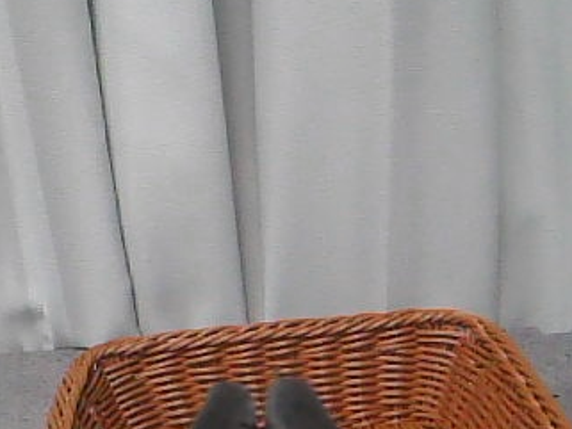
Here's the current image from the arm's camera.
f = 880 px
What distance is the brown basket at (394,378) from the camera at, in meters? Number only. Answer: 0.511
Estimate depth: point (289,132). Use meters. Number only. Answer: 0.588
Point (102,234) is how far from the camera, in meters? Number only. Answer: 0.612
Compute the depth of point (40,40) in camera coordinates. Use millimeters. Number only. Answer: 566
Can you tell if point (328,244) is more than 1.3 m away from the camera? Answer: no
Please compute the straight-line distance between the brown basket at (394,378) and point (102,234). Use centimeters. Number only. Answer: 23.1
